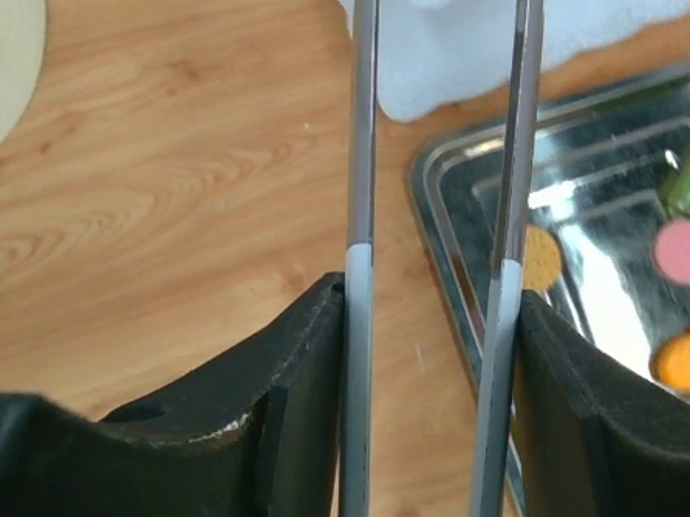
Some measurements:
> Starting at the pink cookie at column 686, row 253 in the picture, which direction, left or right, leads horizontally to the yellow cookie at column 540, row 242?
Left.
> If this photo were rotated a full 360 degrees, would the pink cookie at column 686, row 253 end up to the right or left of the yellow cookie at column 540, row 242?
Right.
